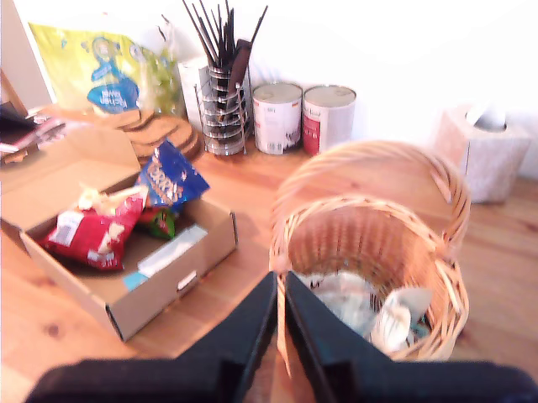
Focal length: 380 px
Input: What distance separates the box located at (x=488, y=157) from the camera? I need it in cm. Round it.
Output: About 58 centimetres from the camera.
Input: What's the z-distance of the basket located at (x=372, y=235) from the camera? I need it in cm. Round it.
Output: It's about 46 centimetres away.
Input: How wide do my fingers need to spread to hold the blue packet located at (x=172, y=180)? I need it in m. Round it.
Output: Approximately 0.08 metres.
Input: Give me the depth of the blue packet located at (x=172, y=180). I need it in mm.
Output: The camera is 537 millimetres from the blue packet located at (x=172, y=180).
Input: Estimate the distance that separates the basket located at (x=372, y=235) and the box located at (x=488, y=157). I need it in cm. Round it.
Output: That's roughly 26 centimetres.
